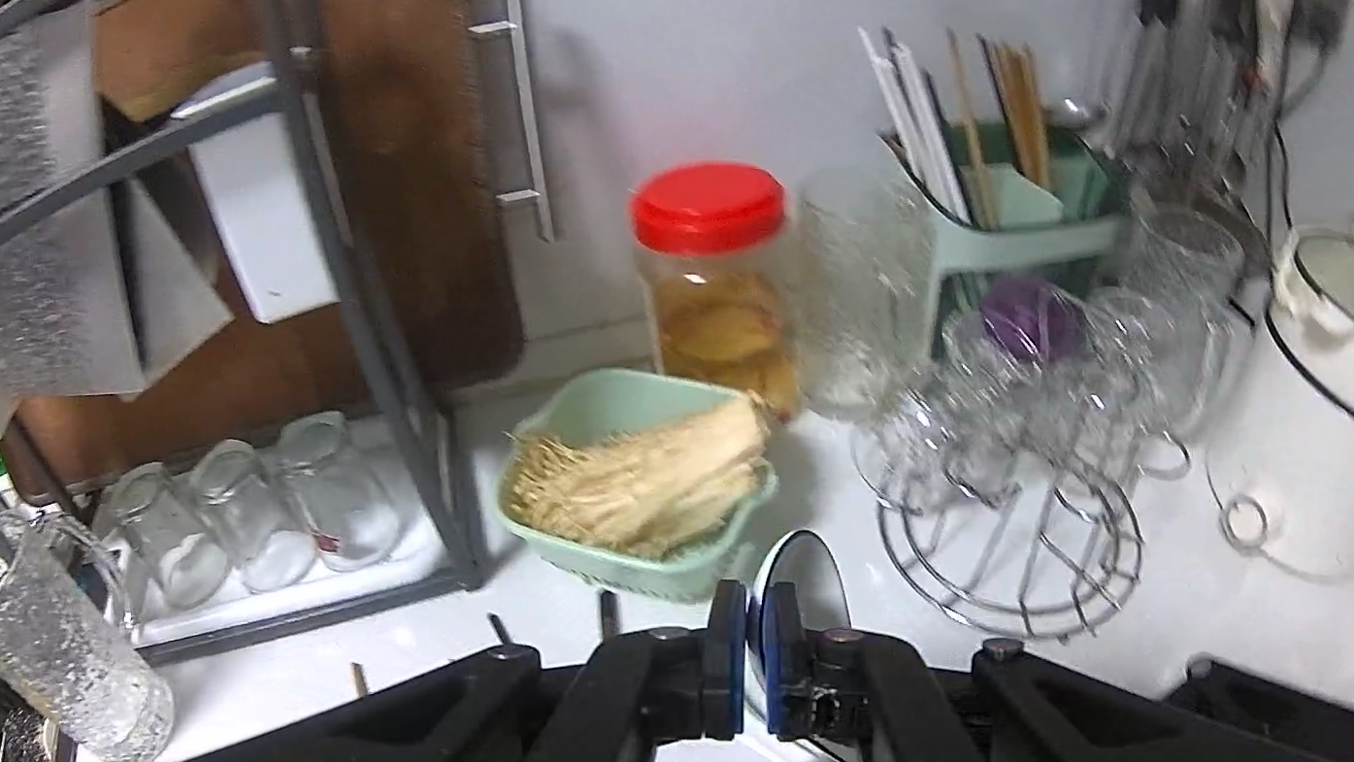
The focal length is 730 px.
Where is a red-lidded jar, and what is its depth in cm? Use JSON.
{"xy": [707, 221], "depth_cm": 41.1}
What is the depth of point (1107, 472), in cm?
45.8
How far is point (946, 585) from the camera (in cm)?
42.0
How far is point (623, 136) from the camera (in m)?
0.448
